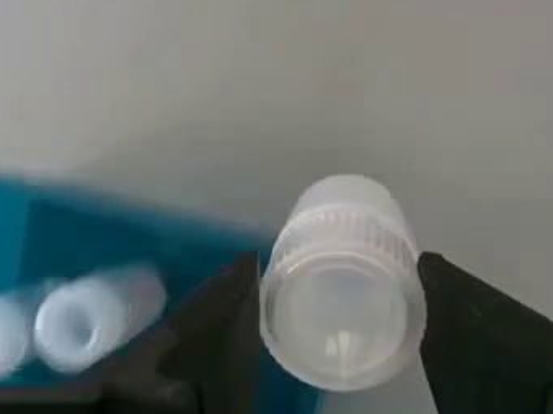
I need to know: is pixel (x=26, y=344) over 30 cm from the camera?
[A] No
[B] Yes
A
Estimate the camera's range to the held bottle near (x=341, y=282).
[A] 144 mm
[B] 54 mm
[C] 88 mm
C
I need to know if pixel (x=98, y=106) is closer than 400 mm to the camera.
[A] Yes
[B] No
A
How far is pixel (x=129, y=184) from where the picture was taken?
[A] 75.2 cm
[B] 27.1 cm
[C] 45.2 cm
B
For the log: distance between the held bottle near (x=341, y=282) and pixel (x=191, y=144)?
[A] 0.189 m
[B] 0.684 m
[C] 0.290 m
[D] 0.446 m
A
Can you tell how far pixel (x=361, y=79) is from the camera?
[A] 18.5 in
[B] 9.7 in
B
